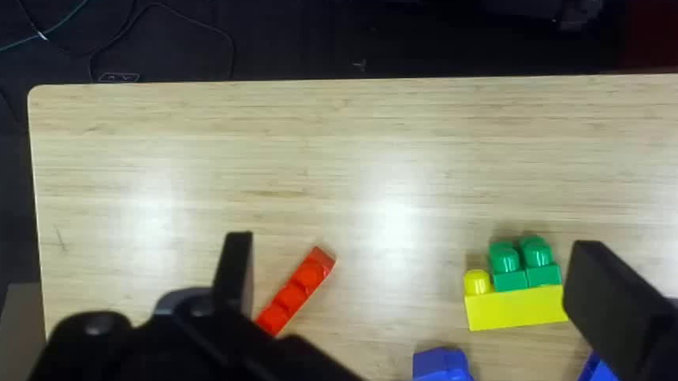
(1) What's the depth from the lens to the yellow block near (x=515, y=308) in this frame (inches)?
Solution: 23.2
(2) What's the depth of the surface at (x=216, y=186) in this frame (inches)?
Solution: 27.3
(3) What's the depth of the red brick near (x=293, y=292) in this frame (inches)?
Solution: 26.1
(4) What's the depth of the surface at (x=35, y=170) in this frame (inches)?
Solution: 28.8
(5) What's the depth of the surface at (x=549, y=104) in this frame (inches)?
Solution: 24.3
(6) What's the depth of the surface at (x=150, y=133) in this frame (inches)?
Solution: 27.4
